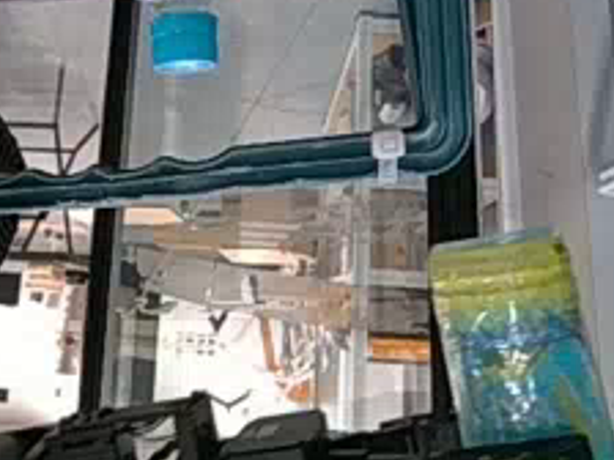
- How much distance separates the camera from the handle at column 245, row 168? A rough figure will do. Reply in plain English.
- Estimated at 17 centimetres.
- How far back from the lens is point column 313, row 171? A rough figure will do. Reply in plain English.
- Roughly 17 centimetres from the viewpoint.
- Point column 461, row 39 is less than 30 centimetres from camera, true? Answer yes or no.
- Yes
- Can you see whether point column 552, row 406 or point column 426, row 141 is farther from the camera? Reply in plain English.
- Point column 552, row 406 is the more distant one.
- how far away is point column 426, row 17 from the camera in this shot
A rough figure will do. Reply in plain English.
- Looks like 17 centimetres.
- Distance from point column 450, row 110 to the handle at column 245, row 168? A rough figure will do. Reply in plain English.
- The distance is about 6 centimetres.
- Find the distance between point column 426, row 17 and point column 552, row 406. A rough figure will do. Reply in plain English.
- Estimated: 17 centimetres.
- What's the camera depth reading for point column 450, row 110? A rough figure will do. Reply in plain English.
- Depth: 17 centimetres.
